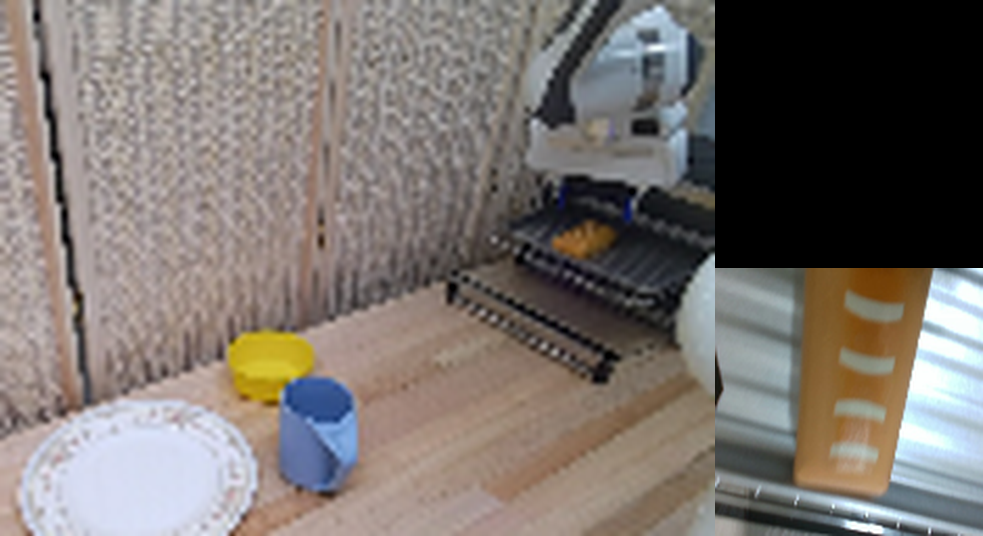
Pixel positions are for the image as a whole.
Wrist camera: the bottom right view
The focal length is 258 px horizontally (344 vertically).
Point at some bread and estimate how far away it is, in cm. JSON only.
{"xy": [860, 377], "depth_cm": 9.8}
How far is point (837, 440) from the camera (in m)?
0.107
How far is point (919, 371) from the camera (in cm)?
12.8
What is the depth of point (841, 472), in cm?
11.2
